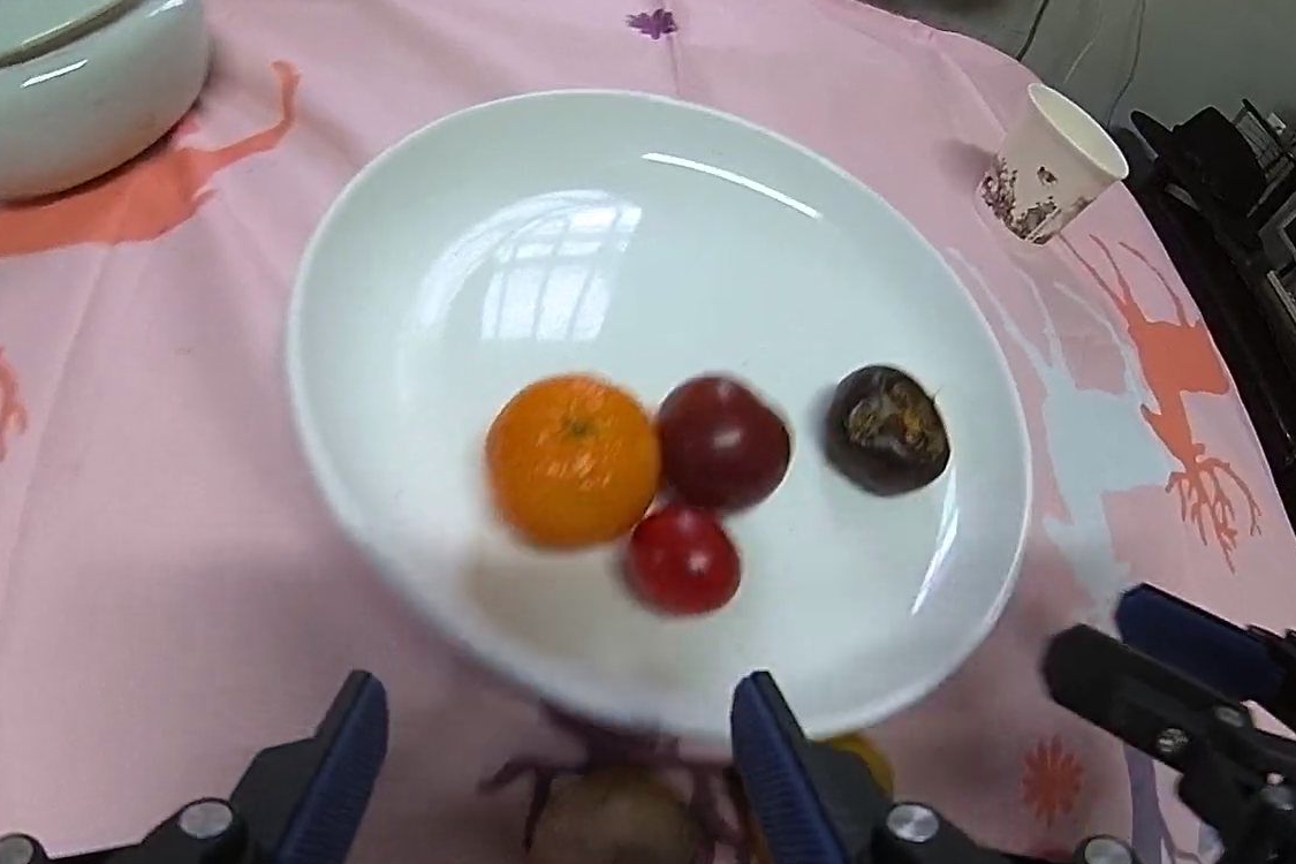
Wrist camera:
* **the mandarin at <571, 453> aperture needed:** 44 mm
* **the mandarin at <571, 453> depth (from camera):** 171 mm
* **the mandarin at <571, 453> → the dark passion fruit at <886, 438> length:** 109 mm
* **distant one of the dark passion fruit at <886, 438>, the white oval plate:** The white oval plate
